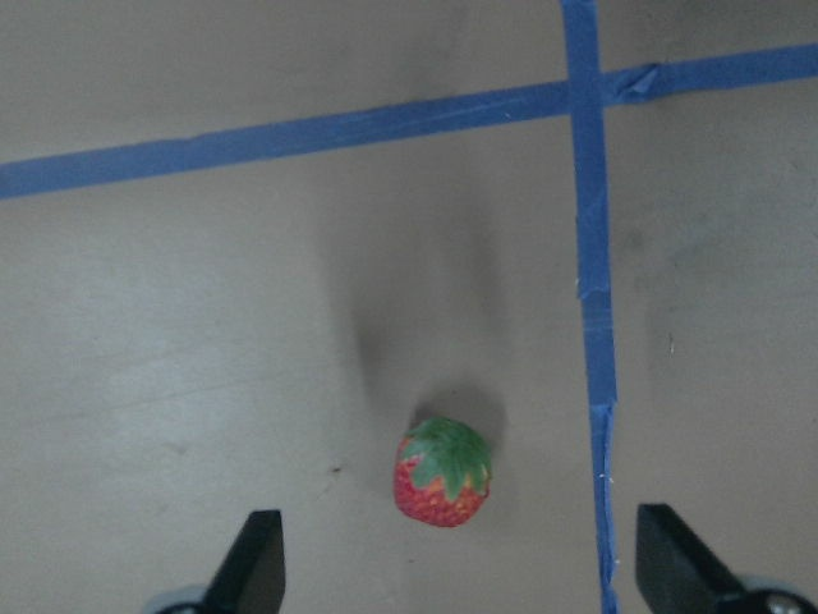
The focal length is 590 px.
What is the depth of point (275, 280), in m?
0.185
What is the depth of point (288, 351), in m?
0.191
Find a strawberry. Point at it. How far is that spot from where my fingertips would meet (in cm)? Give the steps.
Where the fingertips would meet: pixel (455, 522), depth ≈ 16.0 cm
Strawberry: pixel (444, 463), depth ≈ 17.5 cm
Forward = object depth - fingertip depth = 17.5 - 16.0 = 1.5 cm
Right of the fingertips ≈ -0.2 cm
Down from the fingertips ≈ -1.2 cm
Straight-line distance = √(forward² + right² + down²) = √(1.5² + (-0.2)² + (-1.2)²) = 1.9 cm
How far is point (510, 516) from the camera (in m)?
0.210
